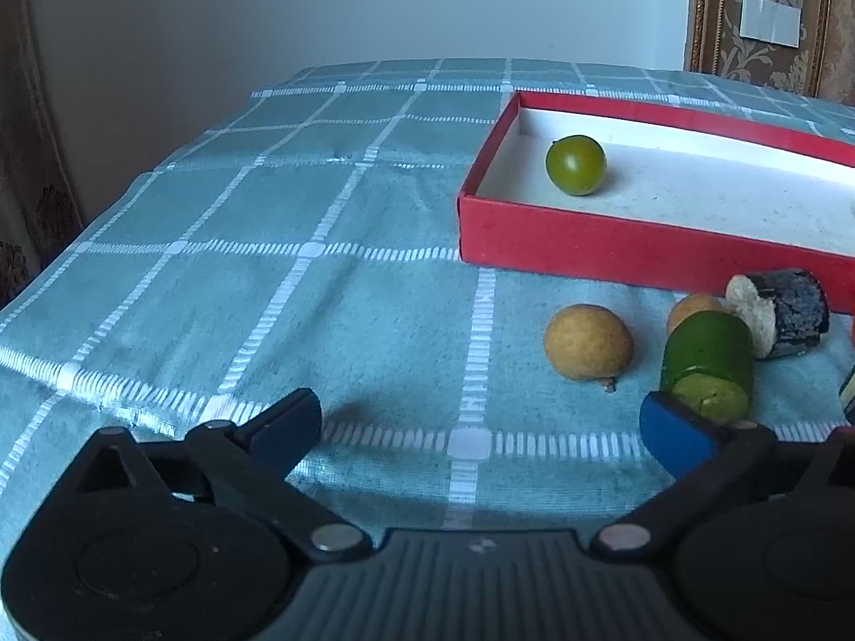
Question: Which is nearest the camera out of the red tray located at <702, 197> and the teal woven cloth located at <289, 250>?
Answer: The teal woven cloth is in front.

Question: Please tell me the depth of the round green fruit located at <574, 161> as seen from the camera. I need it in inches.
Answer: About 10.3 inches.

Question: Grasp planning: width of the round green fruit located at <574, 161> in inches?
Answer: It's about 1.3 inches across.

